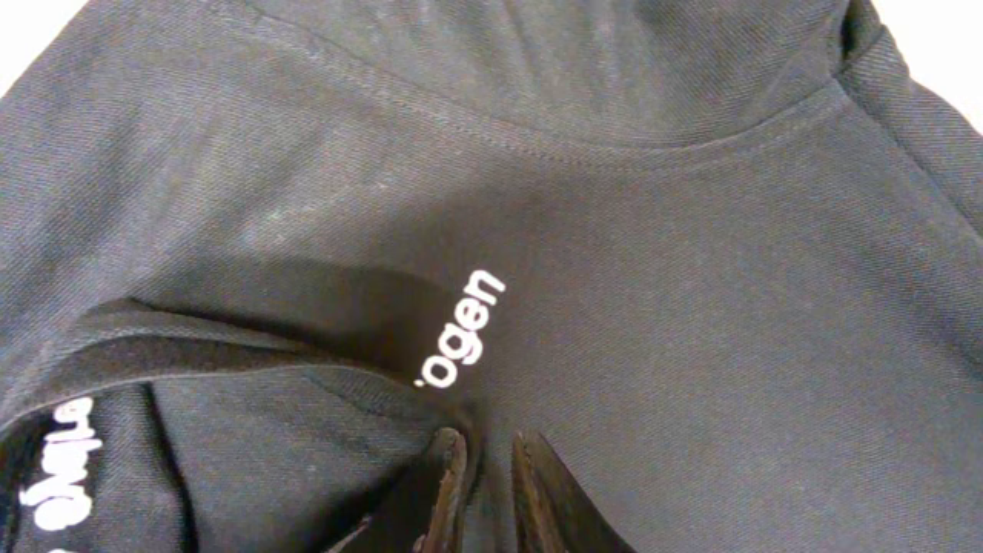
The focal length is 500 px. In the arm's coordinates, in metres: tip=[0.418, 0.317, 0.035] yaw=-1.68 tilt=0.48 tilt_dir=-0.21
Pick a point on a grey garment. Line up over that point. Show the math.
Grey garment: pixel (698, 169)
Spot straight below the gripper: (479, 412)
Error right in the image ≈ 0.060 m
Error up in the image ≈ 0.067 m
Image right, in the arm's axes = (cos(yaw), sin(yaw)) = (cos(-1.68), sin(-1.68)) = (-0.109, -0.994)
Image up, in the arm's axes = (-sin(yaw), cos(yaw)) = (0.994, -0.109)
Move = error right * image right + error up * image up = 0.060 * (-0.109, -0.994) + 0.067 * (0.994, -0.109) = (0.060, -0.067) m
Target = tip + move = (0.418, 0.317) + (0.060, -0.067) = (0.478, 0.250) m
Length of the move = sqrt(0.060^2 + (-0.067)^2) = 0.090 m
Lined up before the move (within 0.02 m)? 0.090 >= 0.02, so no
